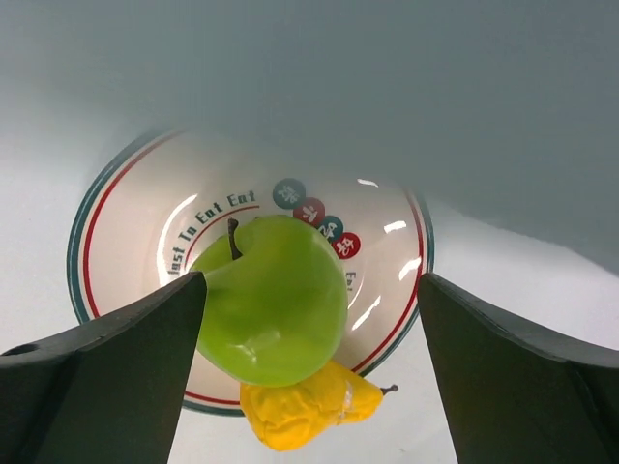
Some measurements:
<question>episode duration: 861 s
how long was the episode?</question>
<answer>The episode lasted 861 s.</answer>
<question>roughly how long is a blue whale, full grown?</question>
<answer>About 25 to 30 m</answer>
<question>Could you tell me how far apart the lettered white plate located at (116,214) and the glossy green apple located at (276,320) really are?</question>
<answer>approx. 10.5 centimeters</answer>
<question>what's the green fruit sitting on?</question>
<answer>It's sitting on a round white plate with lettering and a coloured rim.</answer>
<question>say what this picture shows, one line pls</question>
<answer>A wrist or gripper camera view of two dark fingers around a green apple on a lettered white plate, with a yellow-orange item beside it.</answer>
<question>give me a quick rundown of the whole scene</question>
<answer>A shiny green apple sits on a round white plate that has printed lettering, coloured dots and a red and dark green rim. A bumpy yellow-orange item with a dark stem is at the plate's lower edge, on a pale surface. Two dark gripper fingers reach in from the bottom, and a blurry grey shape covers the top.</answer>
